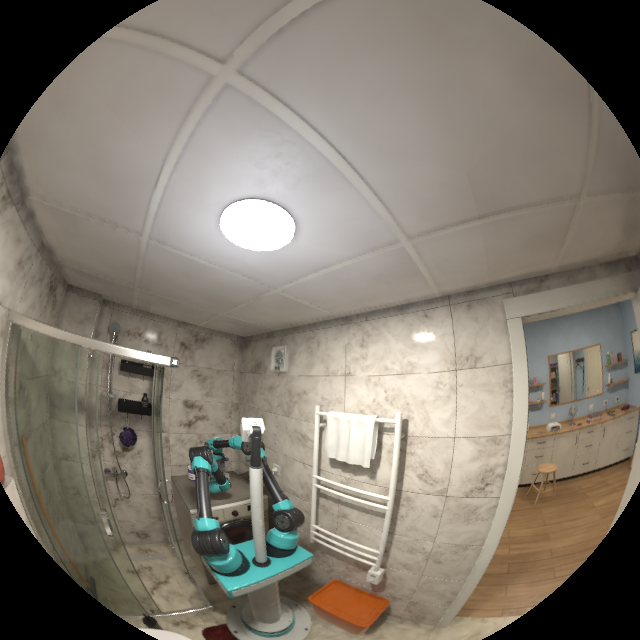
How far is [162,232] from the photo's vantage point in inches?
20.33

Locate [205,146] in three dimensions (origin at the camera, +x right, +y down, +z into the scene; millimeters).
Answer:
(-221, -335, 280)

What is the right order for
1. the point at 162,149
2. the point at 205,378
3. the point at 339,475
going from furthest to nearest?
the point at 205,378 > the point at 339,475 > the point at 162,149

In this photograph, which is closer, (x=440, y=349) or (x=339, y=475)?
(x=440, y=349)

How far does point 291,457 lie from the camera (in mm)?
1271

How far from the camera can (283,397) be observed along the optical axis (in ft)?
4.794

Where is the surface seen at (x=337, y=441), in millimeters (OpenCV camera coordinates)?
(90, 624, 988)

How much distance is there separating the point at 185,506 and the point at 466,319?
192.2 cm

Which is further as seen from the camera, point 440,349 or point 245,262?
point 440,349

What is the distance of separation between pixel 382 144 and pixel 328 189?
15.9 cm

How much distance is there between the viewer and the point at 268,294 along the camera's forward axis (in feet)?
3.271

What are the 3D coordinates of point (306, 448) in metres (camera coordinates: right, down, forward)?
(-0.086, 0.821, 1.212)

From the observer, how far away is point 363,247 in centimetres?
62.1

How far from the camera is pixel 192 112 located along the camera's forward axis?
0.198m

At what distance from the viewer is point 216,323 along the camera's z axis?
158.9 centimetres

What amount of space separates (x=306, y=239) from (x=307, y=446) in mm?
1206

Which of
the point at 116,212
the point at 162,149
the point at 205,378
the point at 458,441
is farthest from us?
the point at 205,378

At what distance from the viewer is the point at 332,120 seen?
25.2cm

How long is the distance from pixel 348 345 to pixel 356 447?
55.9cm

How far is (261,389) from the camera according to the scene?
5.433ft

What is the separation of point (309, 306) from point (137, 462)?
1824 mm

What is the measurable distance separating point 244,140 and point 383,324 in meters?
1.001

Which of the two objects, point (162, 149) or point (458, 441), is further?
point (458, 441)
